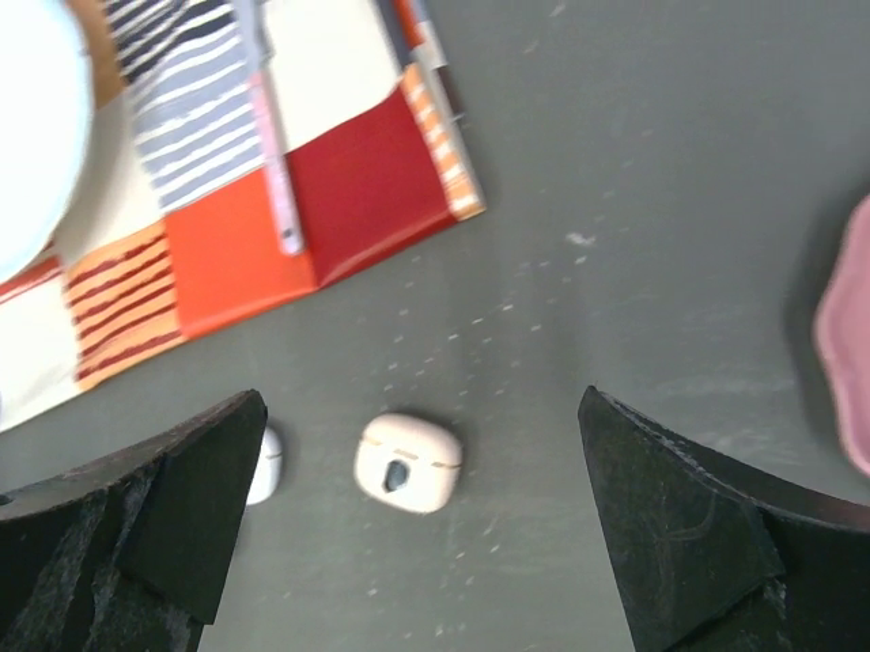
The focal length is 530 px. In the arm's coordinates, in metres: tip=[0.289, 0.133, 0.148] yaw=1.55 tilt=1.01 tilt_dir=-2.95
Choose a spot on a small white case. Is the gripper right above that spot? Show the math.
Small white case: at (409, 458)
Spot straight below the gripper: (507, 393)
Error right in the picture ≈ -0.045 m
Error up in the picture ≈ -0.032 m
Picture right, in the arm's axes = (cos(yaw), sin(yaw)) = (cos(1.55), sin(1.55)) = (0.021, 1.000)
Picture up, in the arm's axes = (-sin(yaw), cos(yaw)) = (-1.000, 0.021)
Move = error right × picture right + error up × picture up = -0.045 × (0.021, 1.000) + (-0.032) × (-1.000, 0.021) = (0.031, -0.046) m
Goal = tip + move = (0.289, 0.133) + (0.031, -0.046) = (0.320, 0.087) m
Distance to move = √(0.031² + (-0.046)²) = 0.055 m
Lined up (within 0.02 m)? 0.055 ≥ 0.02, so no
